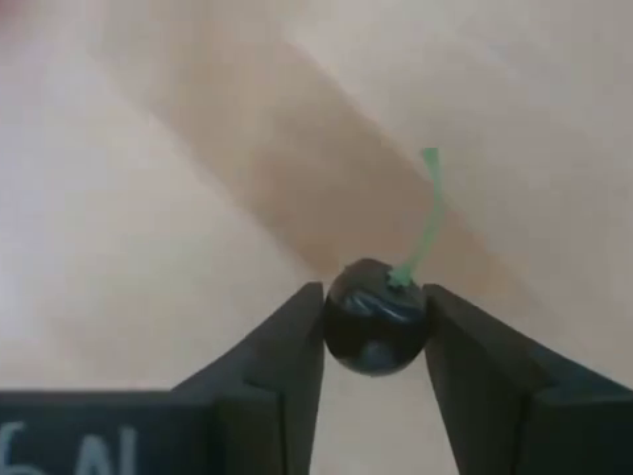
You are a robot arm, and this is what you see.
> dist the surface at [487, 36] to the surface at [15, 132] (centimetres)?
~16.4 centimetres
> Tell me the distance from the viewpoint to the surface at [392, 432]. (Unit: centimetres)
Roughly 14.8 centimetres.
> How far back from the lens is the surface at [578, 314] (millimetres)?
Roughly 127 millimetres.
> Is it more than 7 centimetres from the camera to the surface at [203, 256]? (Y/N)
Y
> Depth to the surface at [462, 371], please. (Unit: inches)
Depth: 3.1 inches.
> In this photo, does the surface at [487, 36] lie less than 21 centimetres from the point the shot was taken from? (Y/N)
Y
